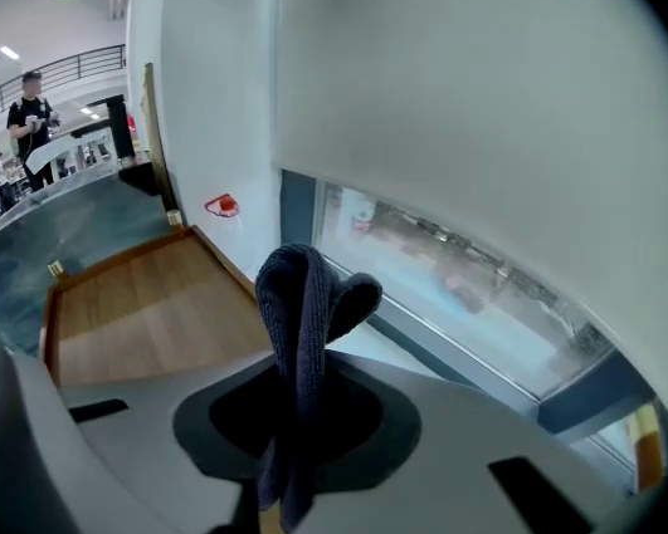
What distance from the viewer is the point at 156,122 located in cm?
21.7

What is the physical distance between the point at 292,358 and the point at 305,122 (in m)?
0.368

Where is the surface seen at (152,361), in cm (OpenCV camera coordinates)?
(-18.4, 10.2, 13.2)

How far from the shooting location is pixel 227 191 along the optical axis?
35.3cm

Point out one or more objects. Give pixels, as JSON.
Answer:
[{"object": "cloth", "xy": [305, 309]}]

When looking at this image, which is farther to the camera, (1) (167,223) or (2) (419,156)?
(1) (167,223)

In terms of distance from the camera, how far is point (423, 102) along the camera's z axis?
0.175m

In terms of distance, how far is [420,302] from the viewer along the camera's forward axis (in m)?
0.560

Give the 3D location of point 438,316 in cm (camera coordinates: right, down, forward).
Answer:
(31.5, 14.6, 53.3)

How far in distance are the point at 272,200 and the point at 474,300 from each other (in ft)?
2.221

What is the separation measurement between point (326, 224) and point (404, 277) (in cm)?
32.2

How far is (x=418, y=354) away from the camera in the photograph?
0.459 metres

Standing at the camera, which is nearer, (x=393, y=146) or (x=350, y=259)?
(x=393, y=146)

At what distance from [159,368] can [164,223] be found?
281mm

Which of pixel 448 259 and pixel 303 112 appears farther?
pixel 448 259

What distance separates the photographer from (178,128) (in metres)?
0.212

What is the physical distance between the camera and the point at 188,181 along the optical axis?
0.276m

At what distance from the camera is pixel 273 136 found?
1.169 ft
